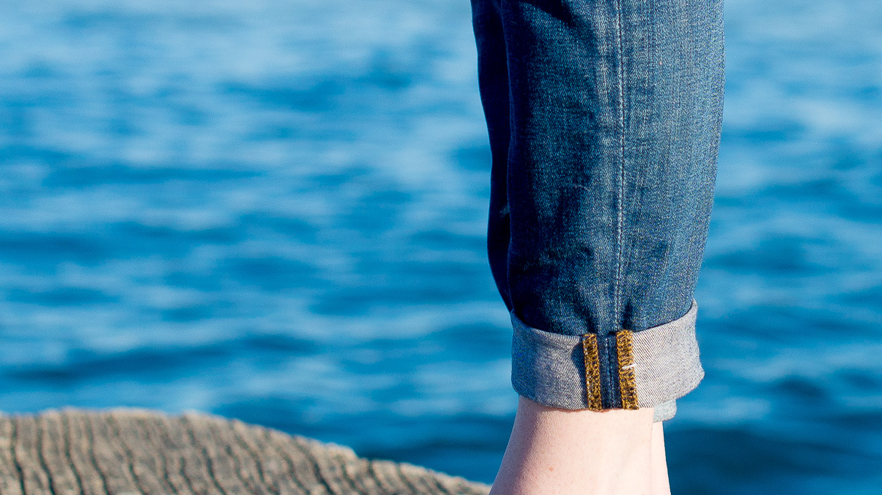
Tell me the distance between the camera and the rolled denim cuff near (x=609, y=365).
It's about 87.5 cm away.
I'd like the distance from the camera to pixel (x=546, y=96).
Approximately 87.6 cm.
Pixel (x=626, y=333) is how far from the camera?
Approximately 87.5 cm.
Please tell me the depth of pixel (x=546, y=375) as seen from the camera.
It's about 88.1 cm away.
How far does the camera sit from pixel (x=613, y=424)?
89.3 cm or so.
